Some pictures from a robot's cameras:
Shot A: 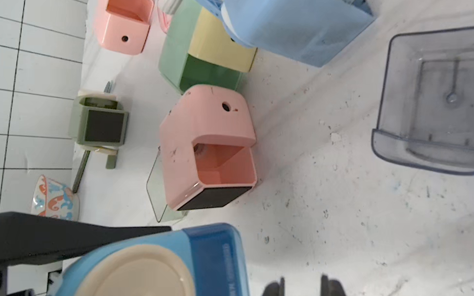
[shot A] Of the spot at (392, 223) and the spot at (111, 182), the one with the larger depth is the spot at (111, 182).
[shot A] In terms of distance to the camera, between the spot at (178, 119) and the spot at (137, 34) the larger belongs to the spot at (137, 34).
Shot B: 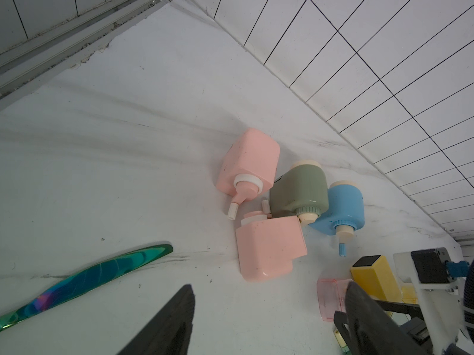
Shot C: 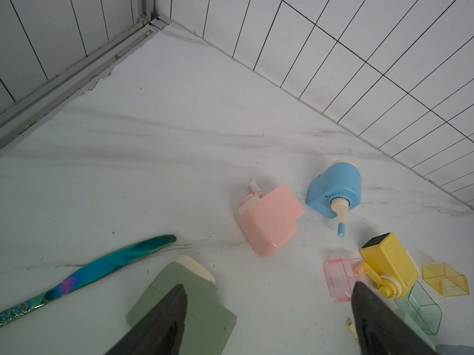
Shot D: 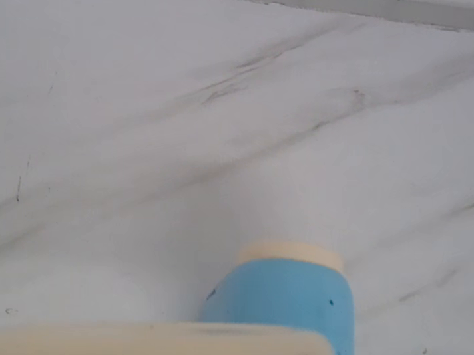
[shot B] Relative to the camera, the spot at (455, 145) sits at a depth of 16 inches.
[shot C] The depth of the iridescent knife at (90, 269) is 8 inches.
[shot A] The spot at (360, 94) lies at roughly 8 inches from the camera.
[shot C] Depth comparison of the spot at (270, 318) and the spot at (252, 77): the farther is the spot at (252, 77).
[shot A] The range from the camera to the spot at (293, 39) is 7 inches.
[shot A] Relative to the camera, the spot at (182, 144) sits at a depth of 10 inches.
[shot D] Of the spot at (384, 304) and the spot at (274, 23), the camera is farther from the spot at (274, 23).
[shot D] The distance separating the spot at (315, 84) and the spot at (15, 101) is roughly 8 inches.
